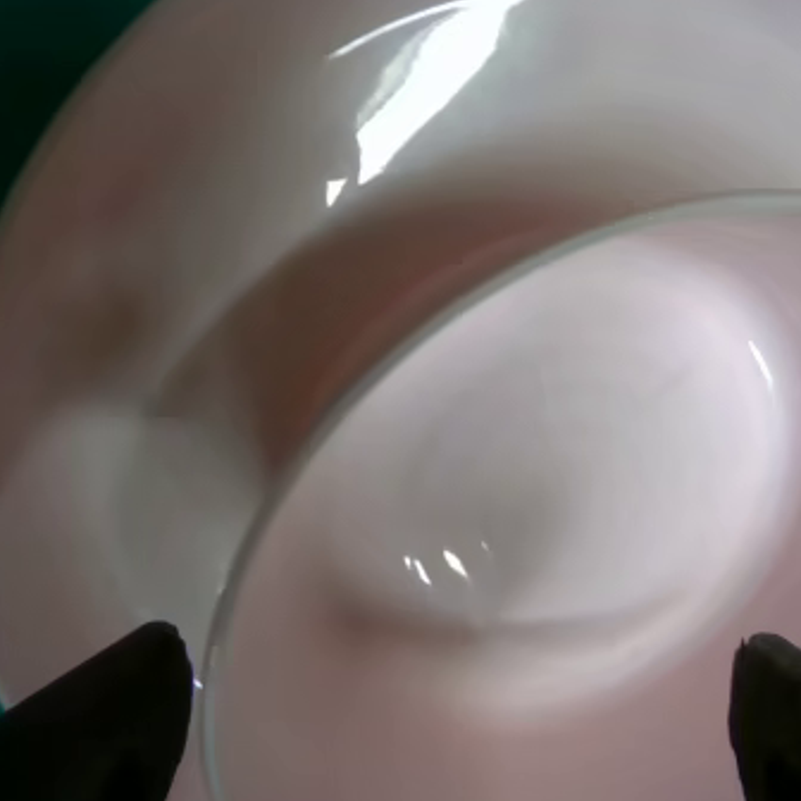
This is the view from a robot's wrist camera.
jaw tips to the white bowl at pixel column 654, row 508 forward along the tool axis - 54 mm
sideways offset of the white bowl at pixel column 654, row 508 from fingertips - right by 38 mm
